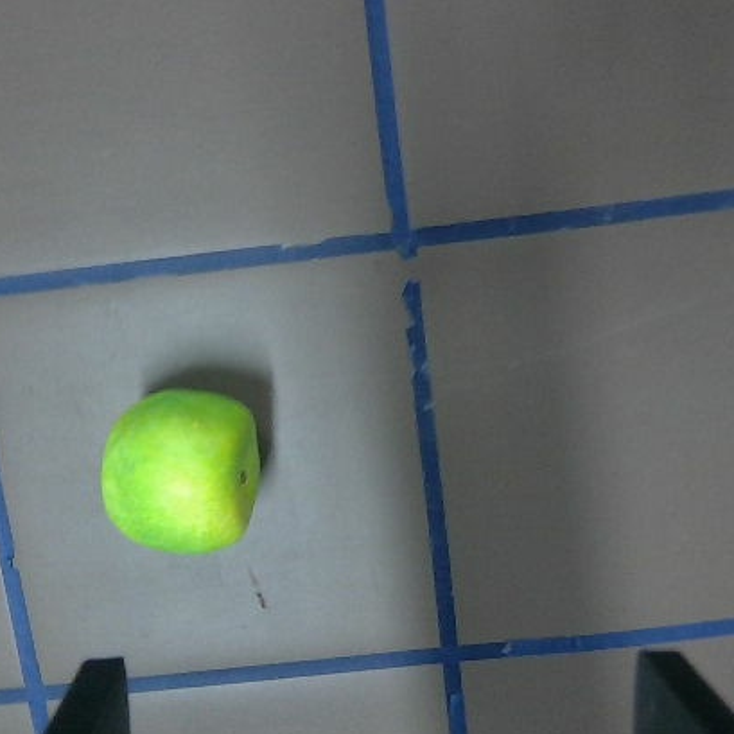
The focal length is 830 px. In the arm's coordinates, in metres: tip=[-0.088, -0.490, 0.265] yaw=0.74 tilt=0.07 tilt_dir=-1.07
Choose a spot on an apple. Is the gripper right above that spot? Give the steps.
Apple: at (182, 453)
Where the gripper would land: (346, 386)
Offset right in the image ≈ -0.077 m
Offset up in the image ≈ -0.016 m
Image right, in the arm's axes = (cos(yaw), sin(yaw)) = (cos(0.74), sin(0.74)) = (0.738, 0.674)
Image up, in the arm's axes = (-sin(yaw), cos(yaw)) = (-0.674, 0.738)
Move = offset right * image right + offset up * image up = -0.077 * (0.738, 0.674) + (-0.016) * (-0.674, 0.738) = (-0.046, -0.064) m
Target = tip + move = (-0.088, -0.490) + (-0.046, -0.064) = (-0.134, -0.554) m
Length of the move = sqrt((-0.046)^2 + (-0.064)^2) = 0.079 m
Lined up (within 0.02 m)? 0.079 >= 0.02, so no
